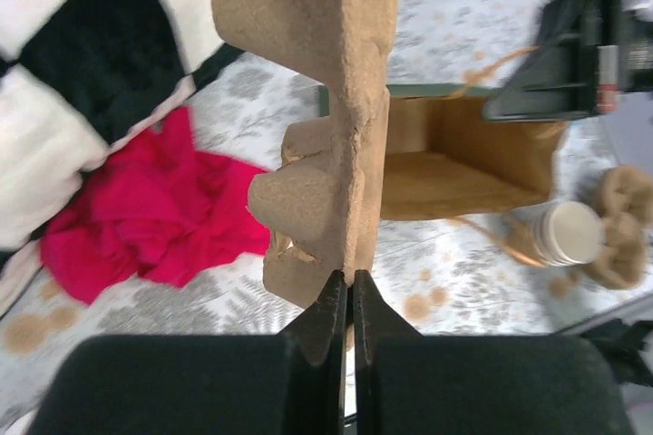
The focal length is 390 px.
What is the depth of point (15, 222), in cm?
38.5
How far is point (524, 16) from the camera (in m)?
0.787
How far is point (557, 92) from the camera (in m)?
0.313
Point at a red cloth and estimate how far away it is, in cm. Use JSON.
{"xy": [158, 222], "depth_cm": 45.5}
